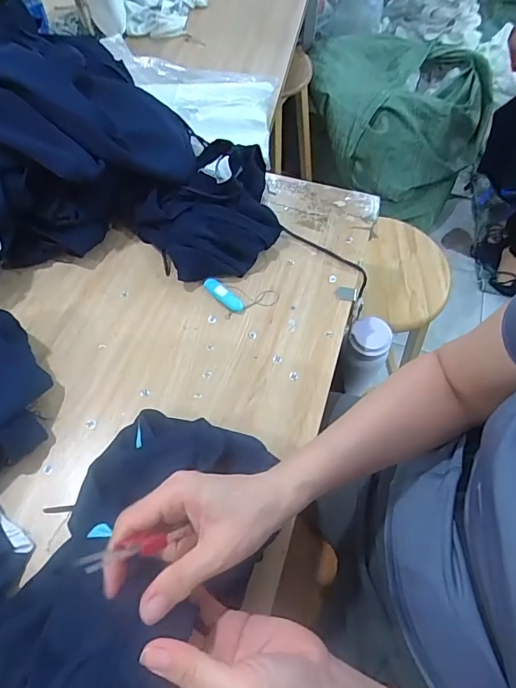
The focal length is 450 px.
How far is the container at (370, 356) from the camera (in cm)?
75.9
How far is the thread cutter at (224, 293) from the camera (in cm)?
62.8
